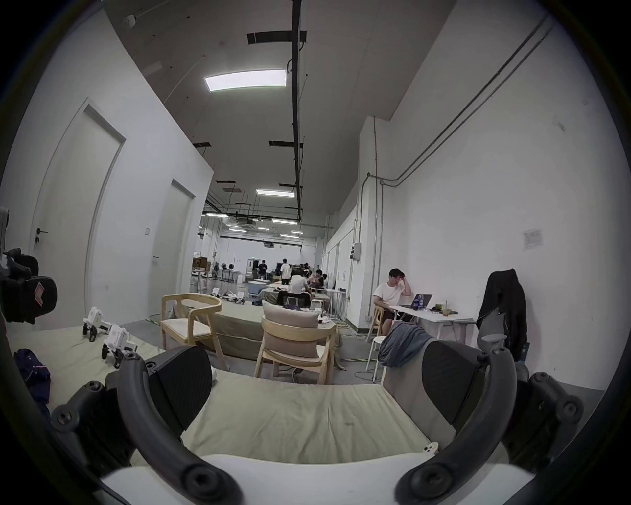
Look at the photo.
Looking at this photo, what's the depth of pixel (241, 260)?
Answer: 288.3 in, roughly.
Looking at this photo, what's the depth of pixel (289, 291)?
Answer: 193.5 in, roughly.
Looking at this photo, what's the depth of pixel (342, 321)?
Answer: 175.5 in, roughly.
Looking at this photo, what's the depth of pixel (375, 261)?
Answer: 143.0 in, roughly.
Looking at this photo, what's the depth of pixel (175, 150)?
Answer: 85.7 in, roughly.
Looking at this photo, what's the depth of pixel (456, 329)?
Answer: 56.0 in, roughly.
